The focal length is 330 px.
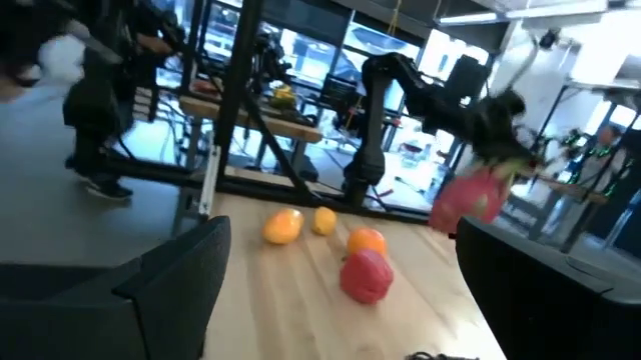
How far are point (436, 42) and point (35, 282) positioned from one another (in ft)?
16.251

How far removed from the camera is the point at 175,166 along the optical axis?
0.752 m

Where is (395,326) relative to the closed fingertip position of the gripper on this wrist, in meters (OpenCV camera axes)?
(0.104, 0.205, 0.386)

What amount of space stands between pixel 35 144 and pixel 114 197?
102.6 centimetres

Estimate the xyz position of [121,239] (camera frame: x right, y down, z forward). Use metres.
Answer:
(-1.141, 0.344, 1.869)

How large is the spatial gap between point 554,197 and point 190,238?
4.322 meters

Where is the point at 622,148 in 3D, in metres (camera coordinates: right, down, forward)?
(3.615, -0.374, 3.862)

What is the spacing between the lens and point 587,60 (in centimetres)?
400.3

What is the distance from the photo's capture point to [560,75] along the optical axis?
13.686ft

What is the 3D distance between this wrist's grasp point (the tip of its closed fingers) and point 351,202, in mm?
773

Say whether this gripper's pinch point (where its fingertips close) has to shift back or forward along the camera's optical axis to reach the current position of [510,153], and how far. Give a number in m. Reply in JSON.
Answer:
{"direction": "forward", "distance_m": 0.401}

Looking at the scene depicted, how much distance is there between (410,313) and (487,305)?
494 millimetres

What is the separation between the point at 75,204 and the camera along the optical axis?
2.035m

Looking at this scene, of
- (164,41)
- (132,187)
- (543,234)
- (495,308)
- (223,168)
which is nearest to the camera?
(495,308)

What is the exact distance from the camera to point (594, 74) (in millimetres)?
3965

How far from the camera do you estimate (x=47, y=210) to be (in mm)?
1904

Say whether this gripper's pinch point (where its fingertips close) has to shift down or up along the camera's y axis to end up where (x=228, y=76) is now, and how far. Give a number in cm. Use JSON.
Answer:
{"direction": "up", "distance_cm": 23.1}

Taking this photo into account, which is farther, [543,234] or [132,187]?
[543,234]

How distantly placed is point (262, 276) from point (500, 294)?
0.467 metres

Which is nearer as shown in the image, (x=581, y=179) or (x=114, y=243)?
(x=114, y=243)

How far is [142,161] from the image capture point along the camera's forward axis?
0.718m

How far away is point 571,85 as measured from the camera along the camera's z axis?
13.459 feet

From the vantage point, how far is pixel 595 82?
3.963 meters

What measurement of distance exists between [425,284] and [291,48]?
4.223 meters

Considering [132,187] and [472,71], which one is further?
[132,187]

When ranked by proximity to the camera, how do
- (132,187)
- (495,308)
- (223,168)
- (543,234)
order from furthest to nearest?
(543,234) → (132,187) → (223,168) → (495,308)

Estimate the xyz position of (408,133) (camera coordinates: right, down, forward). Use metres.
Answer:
(1.469, -0.772, 5.439)
